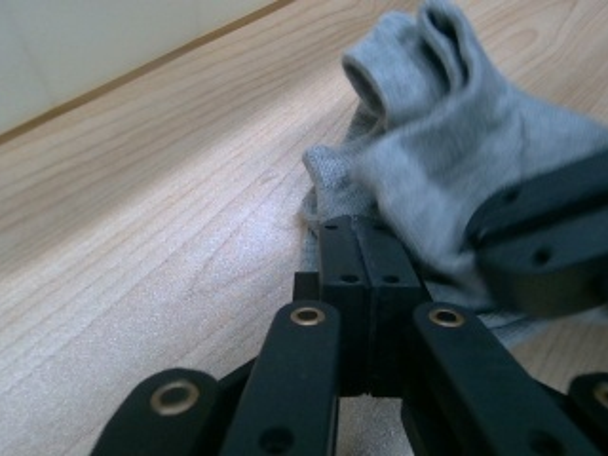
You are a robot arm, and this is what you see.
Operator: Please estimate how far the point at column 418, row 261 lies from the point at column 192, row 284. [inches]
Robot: 2.3
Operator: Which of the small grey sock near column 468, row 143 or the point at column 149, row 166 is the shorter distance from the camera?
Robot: small grey sock near column 468, row 143
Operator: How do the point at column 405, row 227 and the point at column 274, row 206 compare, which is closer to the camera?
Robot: point at column 405, row 227
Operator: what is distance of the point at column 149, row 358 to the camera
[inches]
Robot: 3.8
